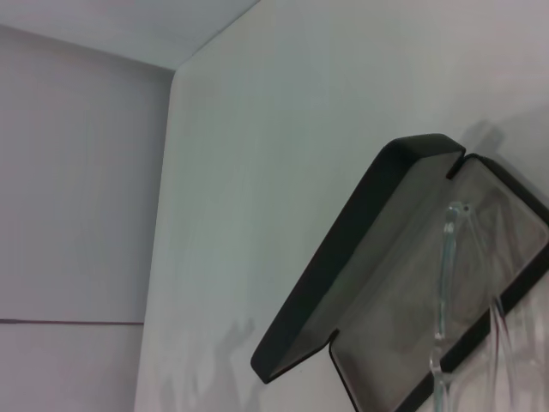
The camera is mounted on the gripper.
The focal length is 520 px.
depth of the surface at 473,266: 27.1 cm.
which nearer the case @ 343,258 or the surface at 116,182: The case @ 343,258.
